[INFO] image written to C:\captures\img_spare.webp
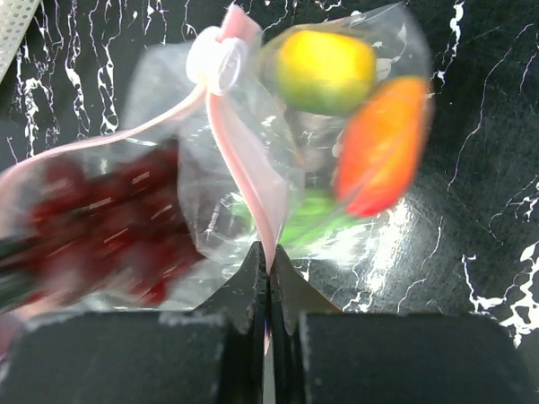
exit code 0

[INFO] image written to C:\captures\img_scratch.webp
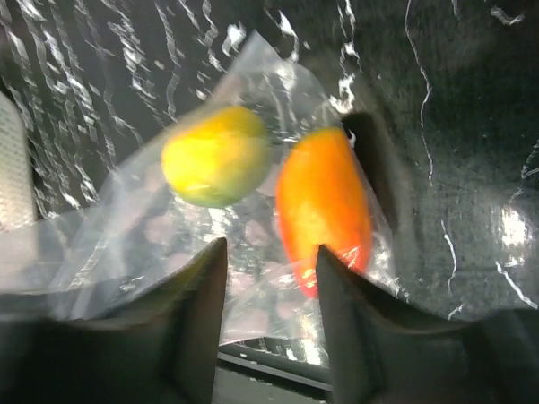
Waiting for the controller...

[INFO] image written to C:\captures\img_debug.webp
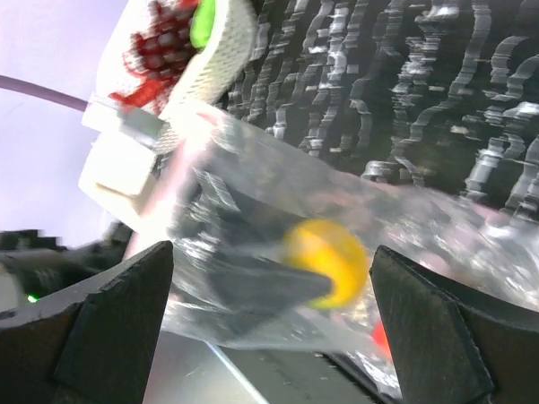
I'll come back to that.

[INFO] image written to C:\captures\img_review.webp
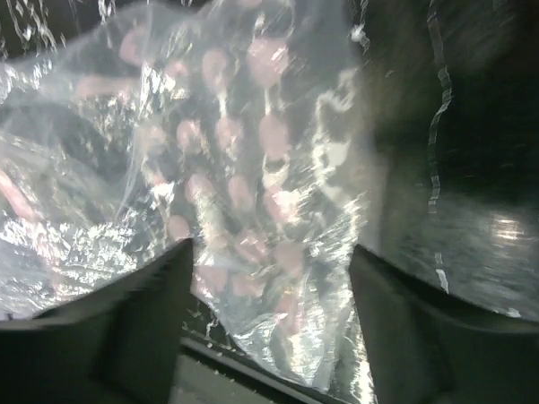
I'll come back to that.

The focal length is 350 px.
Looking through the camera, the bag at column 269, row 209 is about 23.8 centimetres away.
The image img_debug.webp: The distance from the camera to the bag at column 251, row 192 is 20.0 centimetres.
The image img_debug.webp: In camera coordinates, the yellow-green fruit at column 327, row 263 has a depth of 25.2 centimetres.
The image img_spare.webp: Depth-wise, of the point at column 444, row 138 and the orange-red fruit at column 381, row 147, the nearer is the orange-red fruit at column 381, row 147.
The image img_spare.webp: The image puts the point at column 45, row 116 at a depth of 46.9 centimetres.
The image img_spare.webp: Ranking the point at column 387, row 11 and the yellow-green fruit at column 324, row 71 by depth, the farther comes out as the point at column 387, row 11.
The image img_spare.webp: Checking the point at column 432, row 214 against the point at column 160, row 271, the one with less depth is the point at column 160, row 271.
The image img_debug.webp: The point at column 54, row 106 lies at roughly 67.9 centimetres from the camera.
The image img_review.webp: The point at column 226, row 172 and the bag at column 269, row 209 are 4.1 centimetres apart.
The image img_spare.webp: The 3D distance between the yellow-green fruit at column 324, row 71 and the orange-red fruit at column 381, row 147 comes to 6.7 centimetres.
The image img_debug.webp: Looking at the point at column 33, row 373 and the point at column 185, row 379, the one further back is the point at column 185, row 379.
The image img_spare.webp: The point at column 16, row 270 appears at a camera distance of 12.3 centimetres.
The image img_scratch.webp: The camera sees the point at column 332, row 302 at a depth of 11.2 centimetres.
